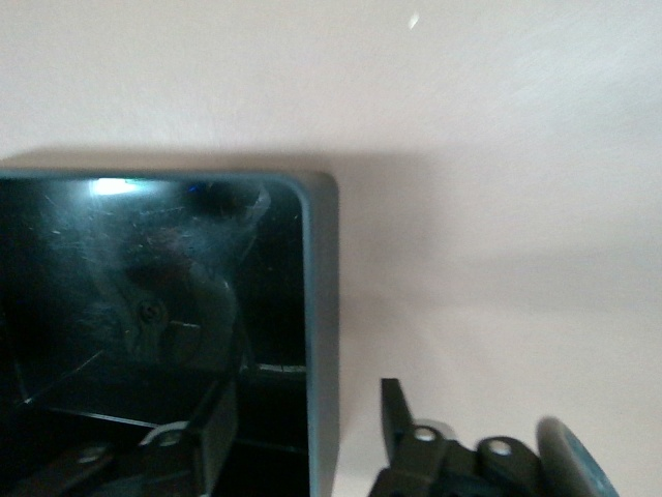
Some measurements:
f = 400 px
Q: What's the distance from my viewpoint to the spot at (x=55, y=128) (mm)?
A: 277 mm
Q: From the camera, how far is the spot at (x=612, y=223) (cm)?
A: 23.0 cm
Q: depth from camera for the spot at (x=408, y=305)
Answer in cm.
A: 26.9 cm
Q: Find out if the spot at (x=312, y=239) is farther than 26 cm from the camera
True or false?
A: false
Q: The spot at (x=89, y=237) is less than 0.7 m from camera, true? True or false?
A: true
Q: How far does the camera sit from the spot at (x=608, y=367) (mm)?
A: 253 mm
